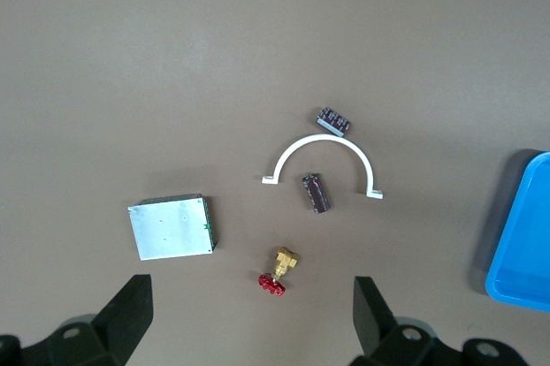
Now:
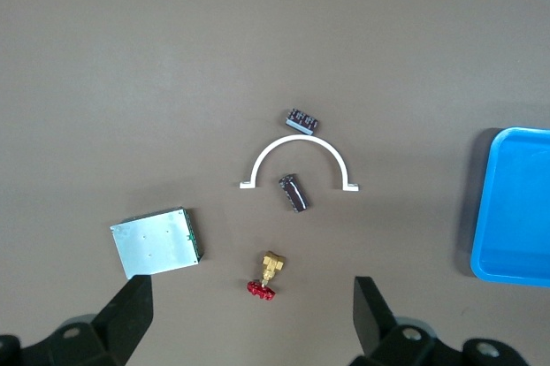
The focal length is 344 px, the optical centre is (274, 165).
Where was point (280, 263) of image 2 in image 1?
[294, 261]
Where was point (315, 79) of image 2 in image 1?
[352, 78]
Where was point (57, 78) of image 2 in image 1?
[85, 49]
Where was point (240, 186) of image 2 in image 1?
[263, 180]
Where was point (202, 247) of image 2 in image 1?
[217, 236]
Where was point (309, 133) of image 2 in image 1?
[340, 135]
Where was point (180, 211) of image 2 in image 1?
[200, 200]
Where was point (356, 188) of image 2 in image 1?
[380, 195]
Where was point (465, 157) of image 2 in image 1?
[496, 176]
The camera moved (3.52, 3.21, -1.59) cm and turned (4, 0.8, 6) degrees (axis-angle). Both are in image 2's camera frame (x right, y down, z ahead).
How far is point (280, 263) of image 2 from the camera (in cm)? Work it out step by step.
In image 1: (294, 261)
Lens distortion: small
With the camera's turn undone = (294, 261) rotated by (-4, -0.8, -6) degrees = (301, 285)
Disparity in y = 285 − 263 = 22 px
Pixels from centre = 285 − 165 = 120 px
Depth = (focal length × move down − pixels from centre × move ahead) / disparity = (344 × 3.21 − 120 × (-1.59)) / 22 = (1104.24 − (-190.8)) / 22 = 1295.04 / 22 = 58.9 cm
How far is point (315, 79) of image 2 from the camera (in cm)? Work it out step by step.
In image 1: (352, 78)
Lens distortion: small
With the camera's turn undone = (352, 78) rotated by (-4, -0.8, -6) degrees = (338, 96)
Disparity in x = 338 − 315 = 23 px
Pixels from centre = 338 − 274 = 64 px
Depth = (focal length × move right − pixels from centre × move ahead) / disparity = (344 × 3.52 − 64 × (-1.59)) / 23 = (1210.88 − (-101.76)) / 23 = 1312.64 / 23 = 57.1 cm
